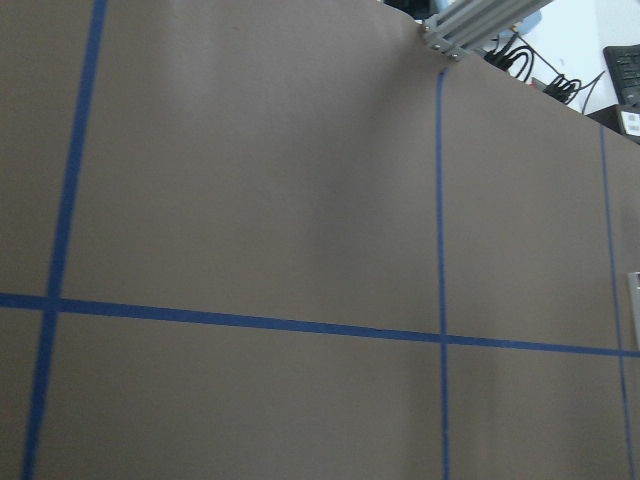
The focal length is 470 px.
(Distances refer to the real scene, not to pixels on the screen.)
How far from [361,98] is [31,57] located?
1.020ft

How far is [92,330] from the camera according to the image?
0.348 metres

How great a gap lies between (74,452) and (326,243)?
26.7 cm

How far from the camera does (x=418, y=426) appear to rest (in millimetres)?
467

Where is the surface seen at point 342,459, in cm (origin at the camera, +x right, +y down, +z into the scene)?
(2.0, 19.7, 42.2)

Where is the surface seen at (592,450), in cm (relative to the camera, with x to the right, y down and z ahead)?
(34.2, 26.1, 58.2)

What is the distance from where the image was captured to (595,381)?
611 mm

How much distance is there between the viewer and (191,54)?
427mm

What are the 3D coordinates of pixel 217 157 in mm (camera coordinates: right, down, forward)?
(-93, -77, 421)

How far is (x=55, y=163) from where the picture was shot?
357 mm

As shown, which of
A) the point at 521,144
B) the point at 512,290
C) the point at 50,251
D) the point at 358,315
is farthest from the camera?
the point at 521,144

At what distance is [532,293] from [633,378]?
225mm

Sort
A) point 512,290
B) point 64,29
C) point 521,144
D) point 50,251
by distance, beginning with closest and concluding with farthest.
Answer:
point 50,251
point 64,29
point 512,290
point 521,144

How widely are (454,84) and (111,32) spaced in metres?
0.399

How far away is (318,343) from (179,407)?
133 mm

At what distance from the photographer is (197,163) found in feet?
1.348

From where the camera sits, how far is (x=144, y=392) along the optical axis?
35.7 centimetres

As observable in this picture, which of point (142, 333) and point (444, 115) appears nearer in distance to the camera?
point (142, 333)

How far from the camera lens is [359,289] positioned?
0.466 meters

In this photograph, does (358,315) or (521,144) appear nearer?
(358,315)

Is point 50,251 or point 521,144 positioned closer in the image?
point 50,251

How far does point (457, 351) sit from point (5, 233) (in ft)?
1.427

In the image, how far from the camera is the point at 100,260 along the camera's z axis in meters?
0.360
